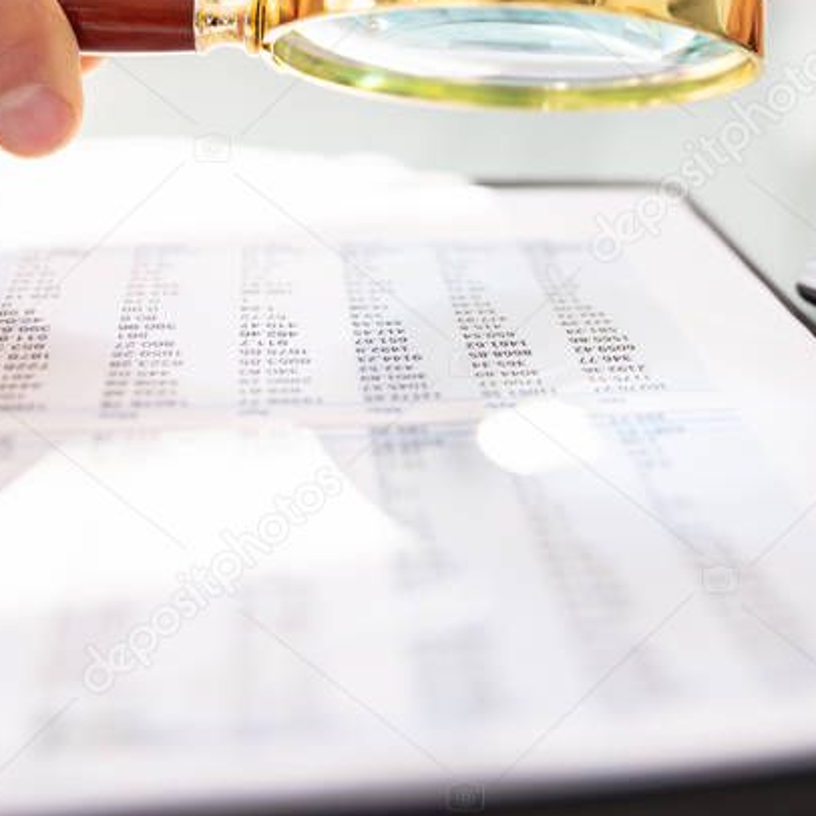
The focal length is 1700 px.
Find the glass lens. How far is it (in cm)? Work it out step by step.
Location: (513, 57)
Edges: (272, 45), (752, 65)
Size in the image = √((752 − 272)² + (65 − 45)²) = 480 px
Physical size ≈ 8.5 cm
Depth = focal length × physical size / size in the image = 1700 × 8.5 / 480 = 30.1 cm
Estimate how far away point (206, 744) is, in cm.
17.6
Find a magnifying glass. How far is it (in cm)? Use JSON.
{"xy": [463, 17], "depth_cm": 27.9}
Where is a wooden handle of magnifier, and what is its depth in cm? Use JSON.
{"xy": [125, 15], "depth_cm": 29.9}
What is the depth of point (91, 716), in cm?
17.9
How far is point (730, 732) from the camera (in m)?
0.181
